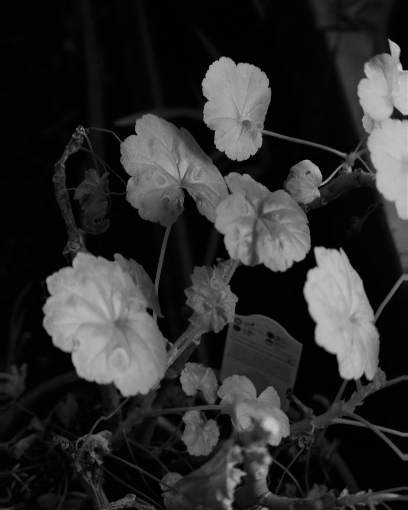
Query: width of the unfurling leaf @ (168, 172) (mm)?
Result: Close to 79 mm.
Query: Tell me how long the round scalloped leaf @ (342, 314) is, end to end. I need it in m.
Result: Probably 0.083 m.
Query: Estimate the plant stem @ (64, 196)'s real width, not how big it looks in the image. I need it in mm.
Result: I'd put it at 9 mm.
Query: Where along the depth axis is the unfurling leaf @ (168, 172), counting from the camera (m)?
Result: 0.607 m from the camera.
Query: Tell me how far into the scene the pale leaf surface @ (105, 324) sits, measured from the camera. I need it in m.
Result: 0.531 m, roughly.
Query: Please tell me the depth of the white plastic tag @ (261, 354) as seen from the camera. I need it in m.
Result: The depth is 0.707 m.
